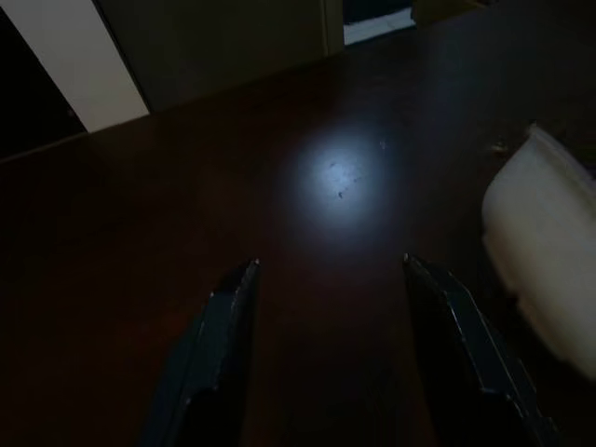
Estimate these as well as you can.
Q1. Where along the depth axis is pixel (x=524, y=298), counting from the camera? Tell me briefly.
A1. Depth: 16.2 cm.

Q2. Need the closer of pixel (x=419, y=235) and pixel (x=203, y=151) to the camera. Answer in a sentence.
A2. Pretty sure it's pixel (x=419, y=235).

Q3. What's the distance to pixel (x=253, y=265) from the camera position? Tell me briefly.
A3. Roughly 10.6 cm.

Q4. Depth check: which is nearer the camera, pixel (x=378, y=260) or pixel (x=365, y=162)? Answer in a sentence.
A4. Pixel (x=378, y=260) is closer to the camera.

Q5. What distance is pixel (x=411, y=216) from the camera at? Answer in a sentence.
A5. The camera is 27.2 cm from pixel (x=411, y=216).

